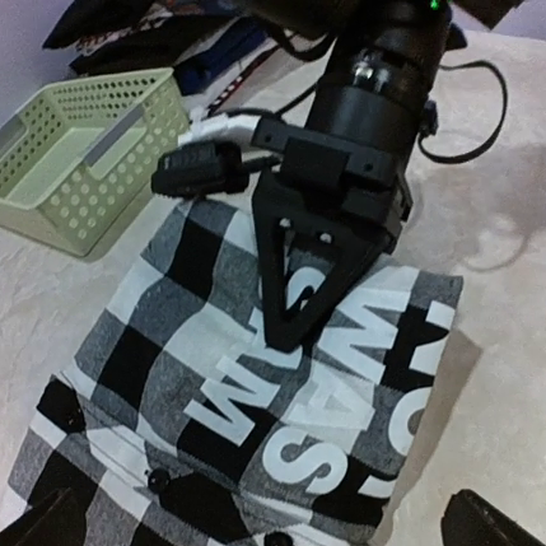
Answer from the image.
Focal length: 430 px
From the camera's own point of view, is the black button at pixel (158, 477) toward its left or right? left
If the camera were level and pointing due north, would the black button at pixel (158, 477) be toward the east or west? west
